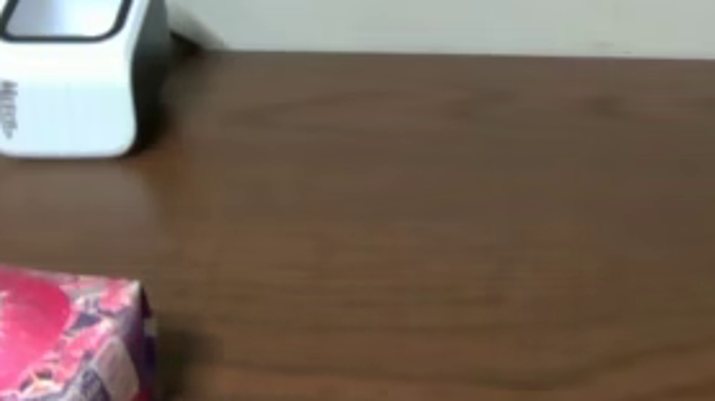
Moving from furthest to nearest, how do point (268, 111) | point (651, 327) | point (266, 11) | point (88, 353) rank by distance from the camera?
1. point (266, 11)
2. point (268, 111)
3. point (651, 327)
4. point (88, 353)

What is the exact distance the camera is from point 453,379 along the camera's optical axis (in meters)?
0.33

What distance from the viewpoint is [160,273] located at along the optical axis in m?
0.40

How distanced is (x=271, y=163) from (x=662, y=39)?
0.29 metres

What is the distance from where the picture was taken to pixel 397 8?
58.6 centimetres

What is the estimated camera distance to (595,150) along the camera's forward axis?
18.58 inches

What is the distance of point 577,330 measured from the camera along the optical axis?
1.135 feet

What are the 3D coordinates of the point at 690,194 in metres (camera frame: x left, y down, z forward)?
(-0.179, -0.003, 0.429)

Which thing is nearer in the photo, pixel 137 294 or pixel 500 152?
pixel 137 294

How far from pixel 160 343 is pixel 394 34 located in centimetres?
31.5

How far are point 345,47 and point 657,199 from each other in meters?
0.27

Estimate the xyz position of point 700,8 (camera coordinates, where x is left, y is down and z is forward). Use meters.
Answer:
(-0.240, -0.134, 0.555)

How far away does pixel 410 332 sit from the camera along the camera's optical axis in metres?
0.35

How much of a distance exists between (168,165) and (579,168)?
231 millimetres

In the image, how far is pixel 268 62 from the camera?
603 millimetres

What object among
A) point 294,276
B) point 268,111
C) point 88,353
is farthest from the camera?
point 268,111

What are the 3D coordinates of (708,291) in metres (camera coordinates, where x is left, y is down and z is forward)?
(-0.159, 0.041, 0.361)

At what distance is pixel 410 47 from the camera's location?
23.65 inches

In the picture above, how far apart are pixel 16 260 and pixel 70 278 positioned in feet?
0.41

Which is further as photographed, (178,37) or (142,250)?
(178,37)

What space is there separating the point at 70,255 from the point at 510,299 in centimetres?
21.0

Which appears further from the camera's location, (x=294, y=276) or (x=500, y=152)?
(x=500, y=152)

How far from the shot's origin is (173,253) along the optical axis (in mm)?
414
